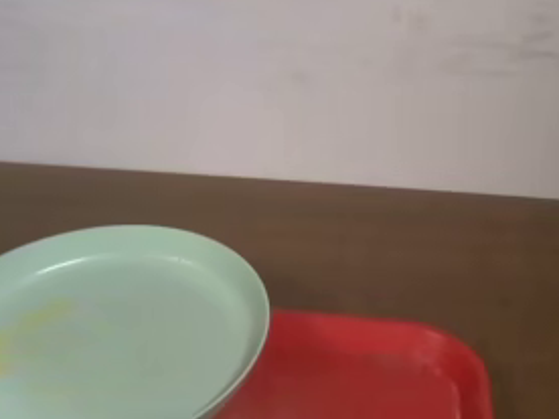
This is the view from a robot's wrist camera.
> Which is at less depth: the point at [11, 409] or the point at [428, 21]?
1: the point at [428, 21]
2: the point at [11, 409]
2: the point at [11, 409]
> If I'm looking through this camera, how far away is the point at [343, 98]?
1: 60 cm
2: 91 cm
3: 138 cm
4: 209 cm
1: 60 cm
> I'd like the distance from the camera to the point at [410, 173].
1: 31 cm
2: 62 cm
2: 62 cm
